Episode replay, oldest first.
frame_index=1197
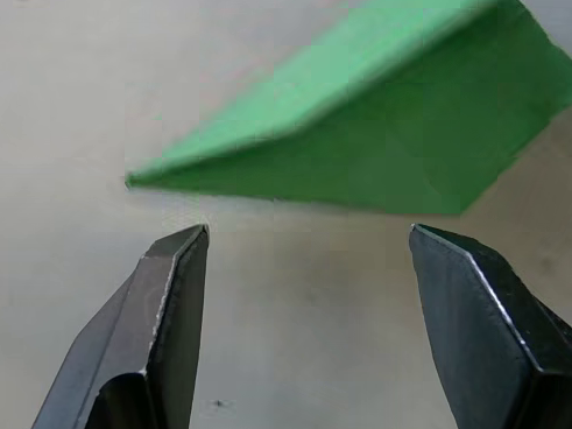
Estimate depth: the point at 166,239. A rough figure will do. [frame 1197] 0.08 metres.
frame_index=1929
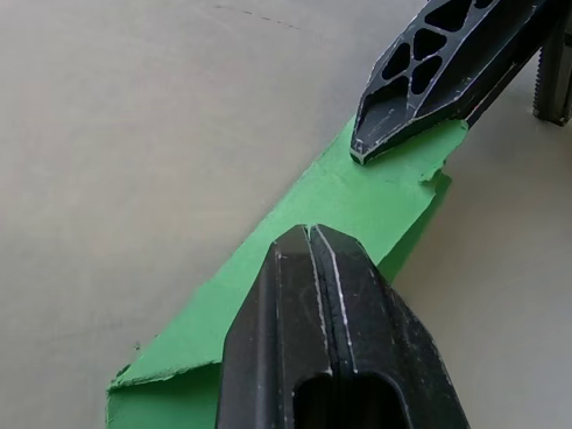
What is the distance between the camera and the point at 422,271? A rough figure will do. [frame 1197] 0.10 metres.
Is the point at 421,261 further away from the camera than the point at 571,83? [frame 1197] No.
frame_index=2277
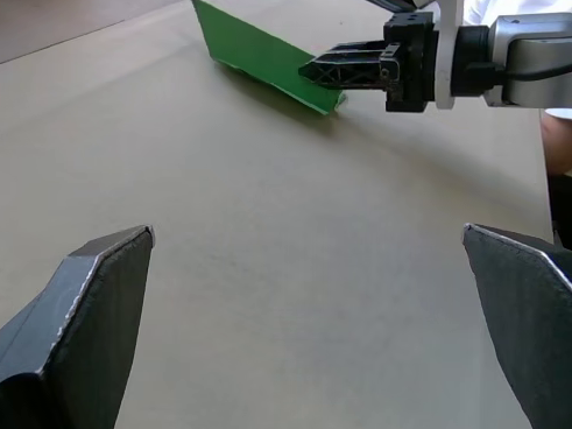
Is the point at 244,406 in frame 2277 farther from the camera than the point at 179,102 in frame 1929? Yes.
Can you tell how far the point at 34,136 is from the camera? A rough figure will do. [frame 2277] 0.24 metres.
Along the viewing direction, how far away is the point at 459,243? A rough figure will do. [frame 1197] 0.08 metres.
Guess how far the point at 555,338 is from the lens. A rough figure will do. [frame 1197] 0.06 metres.
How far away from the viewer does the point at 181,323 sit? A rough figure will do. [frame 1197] 0.07 metres.
